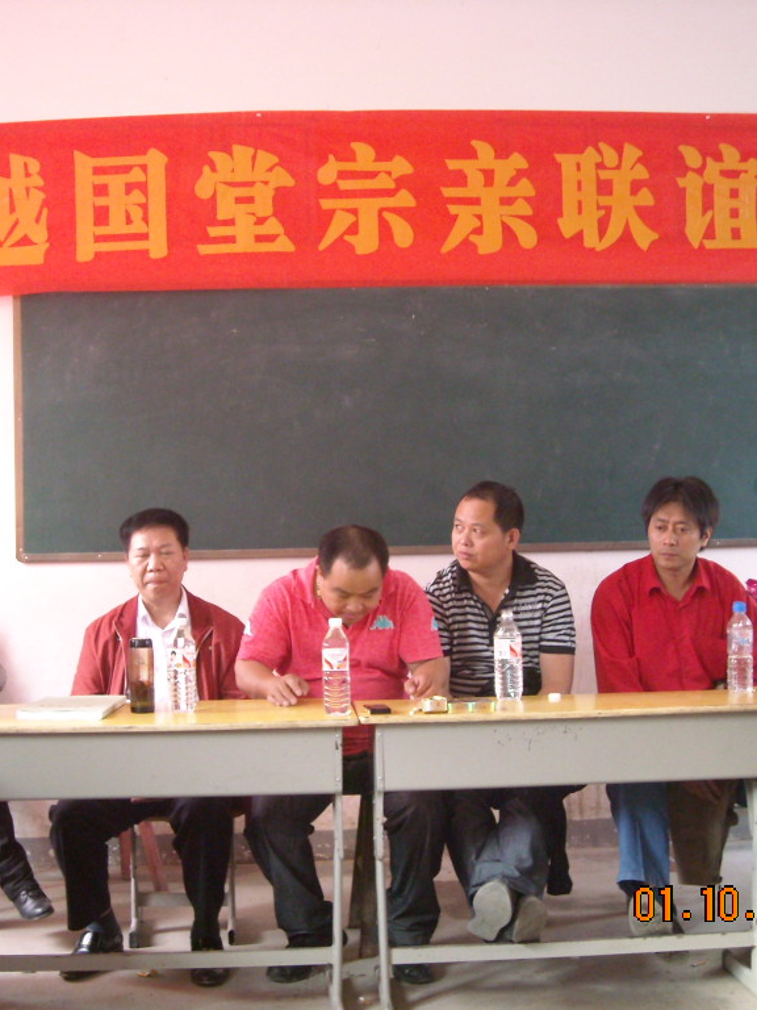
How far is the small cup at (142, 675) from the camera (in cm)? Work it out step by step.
Opposite edges: (140, 637), (141, 713)
Real size ≈ 19.0 cm
Size in the image = √((141 − 140)² + (713 − 637)²) = 76 px
Focal length ≈ 1360 px
Depth = focal length × real size / size in the image = 1360 × 19.0 / 76 = 340.0 cm
